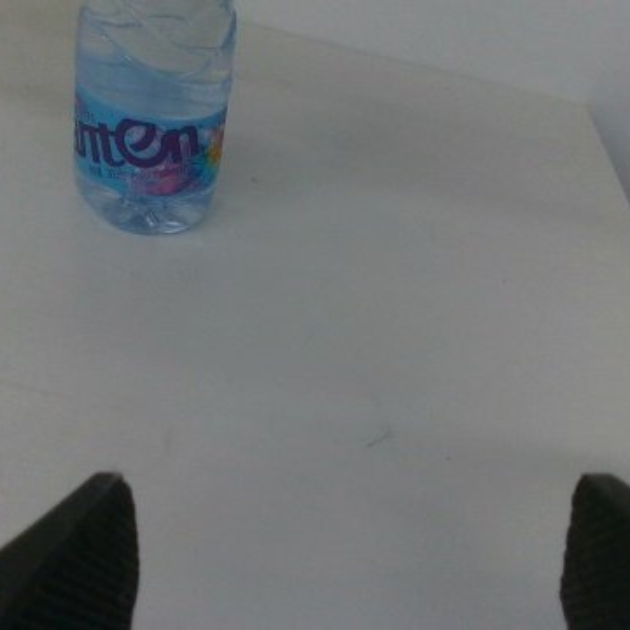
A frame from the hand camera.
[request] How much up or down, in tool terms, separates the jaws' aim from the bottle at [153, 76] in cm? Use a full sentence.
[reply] For the arm to point straight at the bottle at [153, 76], its up/down shift in the gripper's own frame is 4.9 centimetres up.
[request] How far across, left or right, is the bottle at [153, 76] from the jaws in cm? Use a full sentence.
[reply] Laterally, the bottle at [153, 76] lies away from the gripper tips by 7.4 centimetres to the left.
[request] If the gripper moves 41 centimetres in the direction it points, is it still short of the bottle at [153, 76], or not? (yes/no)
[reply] no
